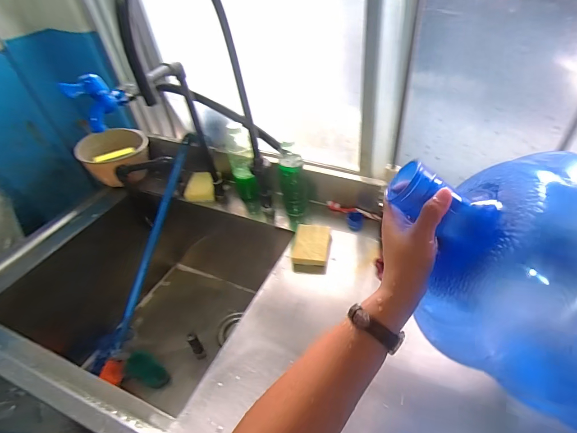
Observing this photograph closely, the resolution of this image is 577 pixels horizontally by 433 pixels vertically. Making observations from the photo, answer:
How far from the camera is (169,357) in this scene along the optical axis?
100.2cm

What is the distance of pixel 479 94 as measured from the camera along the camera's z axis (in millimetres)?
598

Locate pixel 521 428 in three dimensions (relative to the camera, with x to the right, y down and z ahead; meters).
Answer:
(0.328, 0.297, 0.437)

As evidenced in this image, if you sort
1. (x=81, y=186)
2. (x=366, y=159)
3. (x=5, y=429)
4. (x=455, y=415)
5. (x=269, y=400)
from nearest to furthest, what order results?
(x=269, y=400), (x=455, y=415), (x=366, y=159), (x=5, y=429), (x=81, y=186)

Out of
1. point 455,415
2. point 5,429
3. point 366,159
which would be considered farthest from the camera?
point 5,429

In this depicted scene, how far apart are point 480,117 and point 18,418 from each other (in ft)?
4.460

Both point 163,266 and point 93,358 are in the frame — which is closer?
point 93,358

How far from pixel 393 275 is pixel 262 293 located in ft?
1.326

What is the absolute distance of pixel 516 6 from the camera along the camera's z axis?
0.493 metres

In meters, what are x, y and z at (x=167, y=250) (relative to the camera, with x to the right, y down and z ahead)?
(-0.404, 0.112, 1.195)

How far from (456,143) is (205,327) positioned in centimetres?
87.7

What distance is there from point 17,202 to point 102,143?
0.890 ft

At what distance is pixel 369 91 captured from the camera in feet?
2.287

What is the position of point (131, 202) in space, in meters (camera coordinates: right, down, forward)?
(-0.456, -0.045, 1.042)

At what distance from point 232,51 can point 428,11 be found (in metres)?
0.362

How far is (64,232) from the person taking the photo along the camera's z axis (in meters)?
0.924

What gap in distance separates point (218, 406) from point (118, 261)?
2.497 feet

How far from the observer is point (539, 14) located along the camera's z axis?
19.19 inches

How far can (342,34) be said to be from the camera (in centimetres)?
79.7

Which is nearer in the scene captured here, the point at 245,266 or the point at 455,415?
the point at 455,415

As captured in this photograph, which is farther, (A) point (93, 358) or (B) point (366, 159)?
(A) point (93, 358)

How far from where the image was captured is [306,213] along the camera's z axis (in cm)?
85.2

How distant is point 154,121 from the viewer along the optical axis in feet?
3.717
